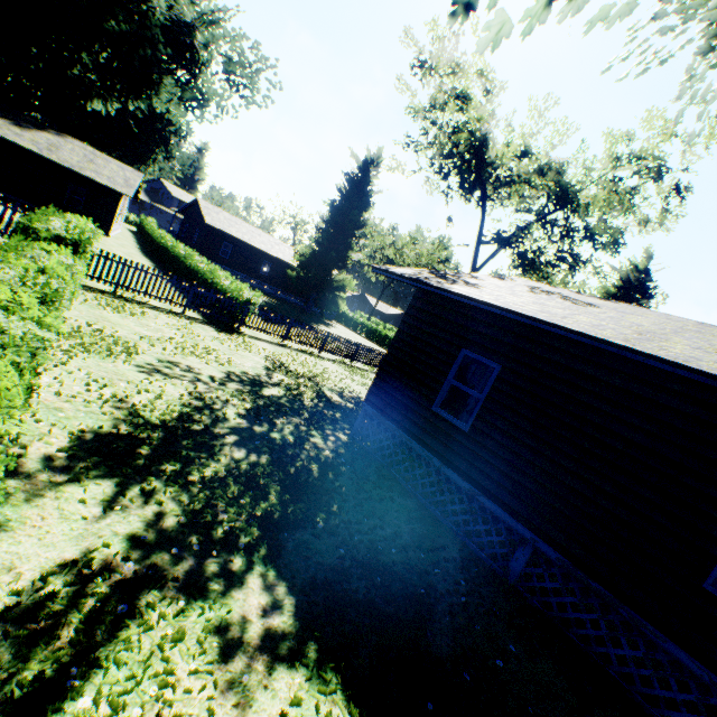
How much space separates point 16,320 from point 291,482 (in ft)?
14.7

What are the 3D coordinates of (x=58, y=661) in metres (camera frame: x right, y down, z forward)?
(-2.30, 2.32, 2.75)

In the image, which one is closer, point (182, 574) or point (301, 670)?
point (301, 670)

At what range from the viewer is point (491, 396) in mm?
7504

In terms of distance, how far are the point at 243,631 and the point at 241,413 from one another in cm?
523

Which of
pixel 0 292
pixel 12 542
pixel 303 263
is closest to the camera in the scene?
pixel 12 542

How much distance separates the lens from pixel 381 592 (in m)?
4.96

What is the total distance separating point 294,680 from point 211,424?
4.90 m

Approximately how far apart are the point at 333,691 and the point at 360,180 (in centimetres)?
4318

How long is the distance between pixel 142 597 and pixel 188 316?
43.8ft

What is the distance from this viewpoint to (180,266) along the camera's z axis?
2334 cm

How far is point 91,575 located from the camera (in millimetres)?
3467

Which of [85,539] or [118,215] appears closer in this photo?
[85,539]

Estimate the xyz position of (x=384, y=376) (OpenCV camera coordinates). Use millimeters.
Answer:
(710, 499, 9672)

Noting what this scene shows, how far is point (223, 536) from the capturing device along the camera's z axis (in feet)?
15.3

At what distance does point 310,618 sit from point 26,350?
405 centimetres

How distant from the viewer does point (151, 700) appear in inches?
109

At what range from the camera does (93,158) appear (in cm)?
2800

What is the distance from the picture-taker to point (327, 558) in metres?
5.11

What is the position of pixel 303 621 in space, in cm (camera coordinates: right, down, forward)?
(-61, 291, 397)

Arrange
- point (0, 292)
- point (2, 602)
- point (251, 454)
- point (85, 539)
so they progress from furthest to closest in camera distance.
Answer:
1. point (251, 454)
2. point (0, 292)
3. point (85, 539)
4. point (2, 602)

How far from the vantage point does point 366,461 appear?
902 centimetres

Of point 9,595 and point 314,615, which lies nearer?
point 9,595
